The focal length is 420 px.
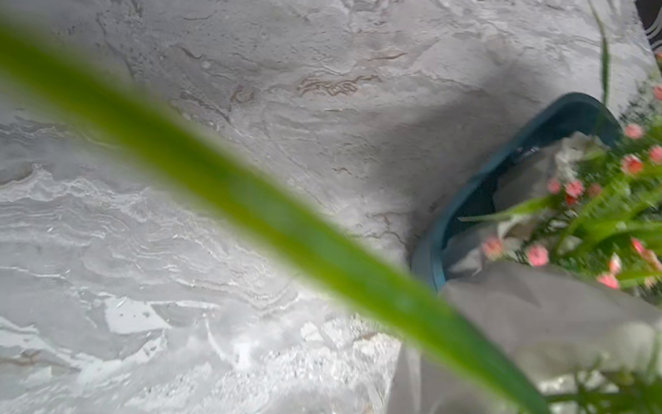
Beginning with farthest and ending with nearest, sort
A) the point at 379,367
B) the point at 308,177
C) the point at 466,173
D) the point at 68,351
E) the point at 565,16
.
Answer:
the point at 565,16 > the point at 466,173 > the point at 308,177 > the point at 379,367 > the point at 68,351

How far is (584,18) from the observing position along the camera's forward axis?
1.562 ft

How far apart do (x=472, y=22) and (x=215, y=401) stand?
394 mm

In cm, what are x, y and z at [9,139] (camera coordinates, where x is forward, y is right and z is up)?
(29.4, -18.2, 3.5)

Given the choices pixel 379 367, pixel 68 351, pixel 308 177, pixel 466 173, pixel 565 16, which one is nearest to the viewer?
pixel 68 351

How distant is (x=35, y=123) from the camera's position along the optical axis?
0.983 feet

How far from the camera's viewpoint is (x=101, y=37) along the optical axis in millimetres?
324

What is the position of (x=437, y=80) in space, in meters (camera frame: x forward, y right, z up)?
(0.390, 0.103, 0.112)

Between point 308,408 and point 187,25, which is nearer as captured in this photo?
point 308,408

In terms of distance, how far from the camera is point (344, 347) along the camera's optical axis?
304 millimetres

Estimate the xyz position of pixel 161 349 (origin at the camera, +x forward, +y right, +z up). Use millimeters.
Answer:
(279, -100, -83)

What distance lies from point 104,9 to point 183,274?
0.582ft

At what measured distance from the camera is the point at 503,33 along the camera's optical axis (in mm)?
431

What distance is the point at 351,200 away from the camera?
13.20 inches

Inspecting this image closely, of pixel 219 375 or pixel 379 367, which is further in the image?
pixel 379 367

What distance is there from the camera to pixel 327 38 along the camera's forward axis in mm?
370

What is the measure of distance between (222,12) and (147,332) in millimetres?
224

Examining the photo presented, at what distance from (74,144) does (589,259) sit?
326 millimetres

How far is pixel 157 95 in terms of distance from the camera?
322 mm

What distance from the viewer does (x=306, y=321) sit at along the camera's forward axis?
0.30m

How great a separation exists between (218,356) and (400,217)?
16.3cm

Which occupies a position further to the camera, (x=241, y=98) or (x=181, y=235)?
(x=241, y=98)
